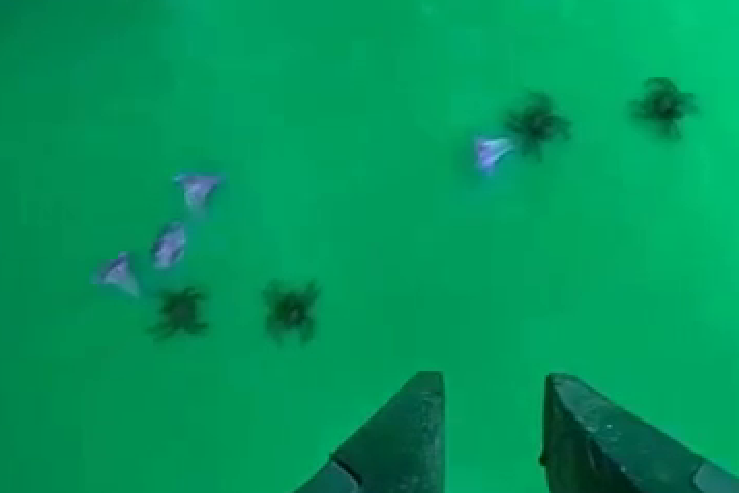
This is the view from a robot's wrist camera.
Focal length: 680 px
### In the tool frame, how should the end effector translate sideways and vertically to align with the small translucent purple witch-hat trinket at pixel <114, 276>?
6.8 in left / 1.9 in down.

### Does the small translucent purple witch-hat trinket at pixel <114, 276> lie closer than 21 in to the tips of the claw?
Yes.

